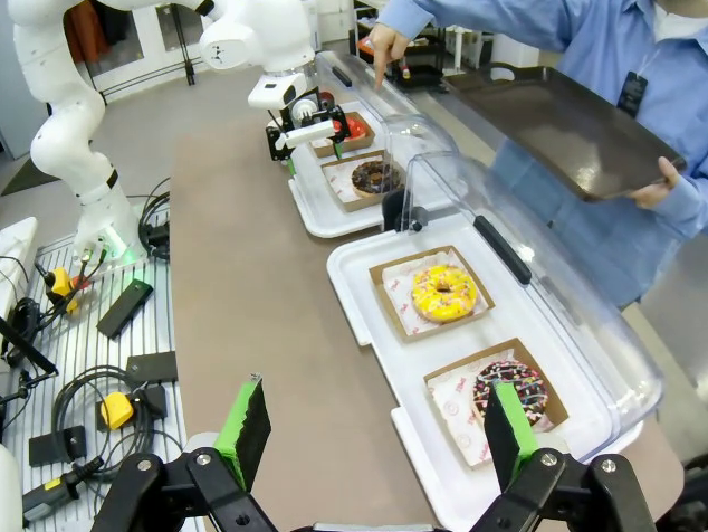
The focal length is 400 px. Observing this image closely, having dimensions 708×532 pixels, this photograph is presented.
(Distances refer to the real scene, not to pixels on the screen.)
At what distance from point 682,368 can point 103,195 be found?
7.103 feet

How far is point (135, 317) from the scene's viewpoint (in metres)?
0.778

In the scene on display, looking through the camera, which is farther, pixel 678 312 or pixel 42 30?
pixel 678 312

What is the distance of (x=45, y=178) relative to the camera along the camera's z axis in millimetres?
2703

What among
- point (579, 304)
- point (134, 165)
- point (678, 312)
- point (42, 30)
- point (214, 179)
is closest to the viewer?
point (579, 304)

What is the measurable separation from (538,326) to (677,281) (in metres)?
1.769

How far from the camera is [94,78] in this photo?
330.0 cm

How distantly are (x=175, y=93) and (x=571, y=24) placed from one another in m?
3.824

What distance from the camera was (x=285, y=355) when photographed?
0.537m

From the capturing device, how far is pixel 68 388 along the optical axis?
61.8 centimetres

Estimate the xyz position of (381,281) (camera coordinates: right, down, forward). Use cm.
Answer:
(4.0, 2.2, 59.4)

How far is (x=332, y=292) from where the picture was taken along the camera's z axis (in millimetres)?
606

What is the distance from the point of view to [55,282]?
742 millimetres

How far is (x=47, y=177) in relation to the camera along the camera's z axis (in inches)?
106.92

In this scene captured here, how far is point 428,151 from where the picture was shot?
54.2 cm

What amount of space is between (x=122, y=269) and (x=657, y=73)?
1.113 metres

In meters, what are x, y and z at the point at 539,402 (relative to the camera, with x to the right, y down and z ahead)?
(0.220, 0.161, 0.424)

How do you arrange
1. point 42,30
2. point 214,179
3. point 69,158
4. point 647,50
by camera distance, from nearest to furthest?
1. point 647,50
2. point 42,30
3. point 69,158
4. point 214,179

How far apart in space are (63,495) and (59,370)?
0.302 metres

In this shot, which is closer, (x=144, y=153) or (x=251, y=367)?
(x=251, y=367)

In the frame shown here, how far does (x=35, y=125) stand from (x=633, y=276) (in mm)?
4657

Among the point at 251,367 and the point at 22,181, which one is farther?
the point at 22,181

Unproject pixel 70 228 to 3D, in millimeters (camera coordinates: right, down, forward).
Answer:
(-1834, -253, 2167)
